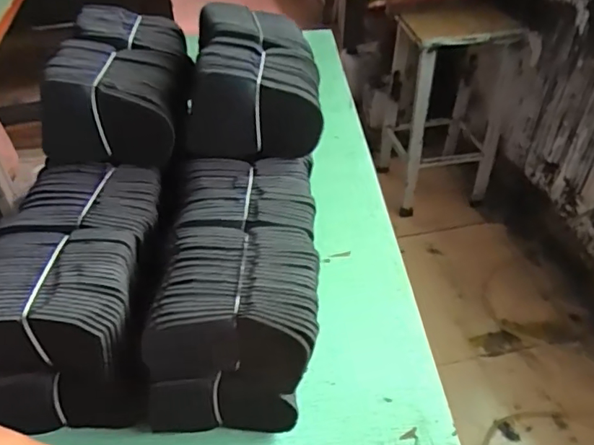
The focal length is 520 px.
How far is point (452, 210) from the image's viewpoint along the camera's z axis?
73.15 inches

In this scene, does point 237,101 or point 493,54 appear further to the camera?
point 493,54

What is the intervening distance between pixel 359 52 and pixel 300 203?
6.242 feet

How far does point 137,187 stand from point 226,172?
0.330 feet

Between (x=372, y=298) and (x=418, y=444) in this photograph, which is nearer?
(x=418, y=444)

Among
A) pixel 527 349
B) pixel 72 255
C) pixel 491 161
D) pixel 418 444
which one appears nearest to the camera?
pixel 72 255

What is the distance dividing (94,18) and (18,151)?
1.667m

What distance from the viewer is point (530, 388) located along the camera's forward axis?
1.389 m

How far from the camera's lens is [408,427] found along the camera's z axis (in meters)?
0.558

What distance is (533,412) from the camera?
133.3 cm

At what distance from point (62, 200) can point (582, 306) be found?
1.570 meters

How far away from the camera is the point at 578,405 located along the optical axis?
135.2 cm

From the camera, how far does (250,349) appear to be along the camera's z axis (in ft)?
1.603

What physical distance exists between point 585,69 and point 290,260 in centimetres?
132.6

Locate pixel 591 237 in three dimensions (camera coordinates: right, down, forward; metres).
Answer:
(0.849, 0.043, 1.553)

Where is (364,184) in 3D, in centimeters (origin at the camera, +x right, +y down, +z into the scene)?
(11.2, -6.4, 87.2)

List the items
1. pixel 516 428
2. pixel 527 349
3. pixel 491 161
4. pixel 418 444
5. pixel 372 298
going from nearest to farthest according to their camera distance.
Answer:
pixel 418 444, pixel 372 298, pixel 516 428, pixel 527 349, pixel 491 161

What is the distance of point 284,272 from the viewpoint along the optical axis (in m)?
0.478

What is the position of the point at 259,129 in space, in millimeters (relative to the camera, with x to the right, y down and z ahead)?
(-42, -105, 587)

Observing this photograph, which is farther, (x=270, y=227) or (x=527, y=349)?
(x=527, y=349)

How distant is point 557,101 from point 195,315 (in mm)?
1509

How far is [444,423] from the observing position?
0.562m

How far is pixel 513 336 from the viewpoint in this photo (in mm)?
1480
